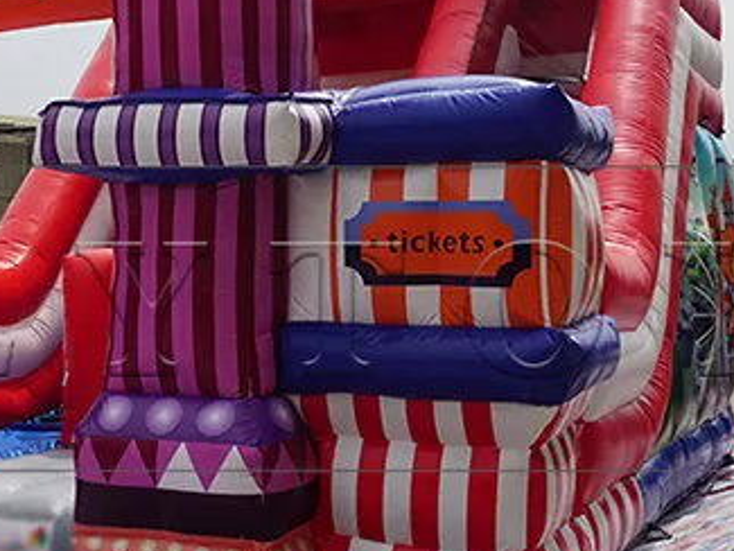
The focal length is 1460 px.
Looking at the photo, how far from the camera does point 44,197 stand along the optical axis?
6.57m

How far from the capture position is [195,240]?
4.00 m

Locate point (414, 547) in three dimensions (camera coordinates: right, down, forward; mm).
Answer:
(119, 720, 4014)

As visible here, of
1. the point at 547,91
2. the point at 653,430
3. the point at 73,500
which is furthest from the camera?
the point at 653,430

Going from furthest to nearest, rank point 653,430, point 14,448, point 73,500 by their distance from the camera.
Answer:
point 14,448
point 653,430
point 73,500

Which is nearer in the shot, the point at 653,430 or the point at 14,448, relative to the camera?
the point at 653,430

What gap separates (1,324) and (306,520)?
8.27 ft

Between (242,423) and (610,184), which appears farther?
(610,184)

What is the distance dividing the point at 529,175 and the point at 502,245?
189 millimetres

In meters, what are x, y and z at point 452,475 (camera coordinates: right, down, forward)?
(0.22, 0.52, 3.94)

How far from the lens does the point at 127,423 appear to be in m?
4.03

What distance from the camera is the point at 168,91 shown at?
3.95 meters

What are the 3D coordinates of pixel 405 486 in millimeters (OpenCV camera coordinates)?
(96, 559, 4000)

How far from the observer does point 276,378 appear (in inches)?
160

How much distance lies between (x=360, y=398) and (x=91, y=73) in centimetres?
302

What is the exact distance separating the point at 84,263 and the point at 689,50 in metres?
2.56

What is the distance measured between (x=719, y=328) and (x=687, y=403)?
759 millimetres

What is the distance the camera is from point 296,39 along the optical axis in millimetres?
4100

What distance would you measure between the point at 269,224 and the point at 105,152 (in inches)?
19.5

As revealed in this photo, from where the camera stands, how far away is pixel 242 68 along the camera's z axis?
3980mm

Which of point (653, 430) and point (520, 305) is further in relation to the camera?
point (653, 430)

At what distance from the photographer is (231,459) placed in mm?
3883

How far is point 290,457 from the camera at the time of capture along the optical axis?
400cm
